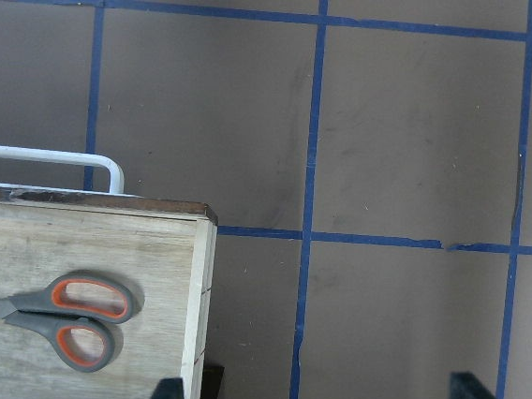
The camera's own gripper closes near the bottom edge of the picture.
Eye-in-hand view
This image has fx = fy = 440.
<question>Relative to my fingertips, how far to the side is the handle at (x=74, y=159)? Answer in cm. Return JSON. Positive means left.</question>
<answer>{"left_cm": 18.1}</answer>
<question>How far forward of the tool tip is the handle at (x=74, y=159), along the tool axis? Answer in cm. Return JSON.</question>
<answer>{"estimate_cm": 20.4}</answer>
